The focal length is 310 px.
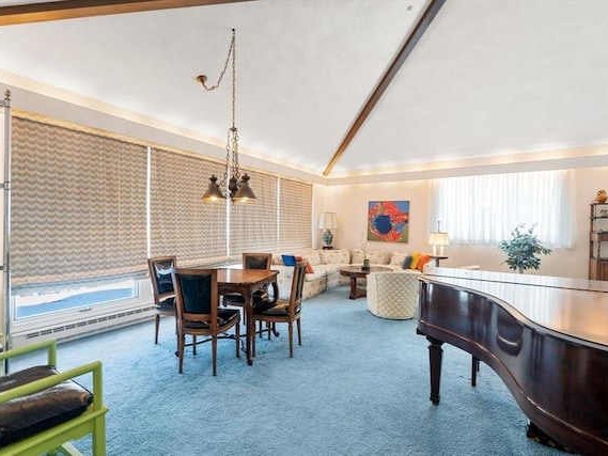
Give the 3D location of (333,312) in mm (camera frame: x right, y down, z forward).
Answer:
(485, 1364, 5066)

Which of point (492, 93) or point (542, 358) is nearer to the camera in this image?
point (542, 358)

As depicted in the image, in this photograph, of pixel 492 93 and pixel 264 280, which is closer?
pixel 264 280

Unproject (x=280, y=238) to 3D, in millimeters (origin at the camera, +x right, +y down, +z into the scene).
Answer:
(-540, 243, 7201)

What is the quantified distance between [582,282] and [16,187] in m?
5.34

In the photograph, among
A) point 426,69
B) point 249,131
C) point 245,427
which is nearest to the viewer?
point 245,427

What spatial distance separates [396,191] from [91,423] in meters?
7.21

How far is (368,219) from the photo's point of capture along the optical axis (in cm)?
804

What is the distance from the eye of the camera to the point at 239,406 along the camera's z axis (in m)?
2.41

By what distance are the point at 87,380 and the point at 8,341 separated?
107 centimetres

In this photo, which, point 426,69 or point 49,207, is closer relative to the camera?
point 49,207

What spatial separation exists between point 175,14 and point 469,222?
20.7 feet

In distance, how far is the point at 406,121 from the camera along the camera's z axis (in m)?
5.74

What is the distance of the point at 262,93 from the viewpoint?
4.41 meters

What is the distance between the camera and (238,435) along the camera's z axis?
2.07 meters

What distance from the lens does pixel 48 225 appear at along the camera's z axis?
339cm

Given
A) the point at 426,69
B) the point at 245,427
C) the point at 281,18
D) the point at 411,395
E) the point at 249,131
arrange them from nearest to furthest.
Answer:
the point at 245,427
the point at 411,395
the point at 281,18
the point at 426,69
the point at 249,131

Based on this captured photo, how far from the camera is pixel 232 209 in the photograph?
5845mm

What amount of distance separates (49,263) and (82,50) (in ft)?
7.34

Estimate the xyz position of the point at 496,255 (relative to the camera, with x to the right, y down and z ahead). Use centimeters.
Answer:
(391, 56, 638)

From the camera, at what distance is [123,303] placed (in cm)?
422

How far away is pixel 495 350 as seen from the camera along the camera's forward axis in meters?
1.74

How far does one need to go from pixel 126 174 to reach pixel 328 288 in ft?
14.6
